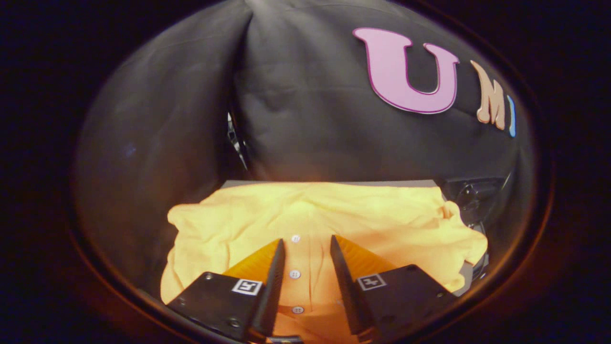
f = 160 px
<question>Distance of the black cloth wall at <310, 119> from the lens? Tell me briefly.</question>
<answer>The depth is 37.3 cm.</answer>
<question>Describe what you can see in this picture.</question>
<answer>A fisheye view shows my two-fingered gripper over a yellow garment with buttons laid on a surface, with a dark cloth backdrop behind it carrying colourful letters.</answer>
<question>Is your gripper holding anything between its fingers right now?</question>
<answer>No, my fingers are open and don't appear to be gripping anything.</answer>
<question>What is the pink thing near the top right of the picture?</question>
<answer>It's a large pink letter U on the dark backdrop.</answer>
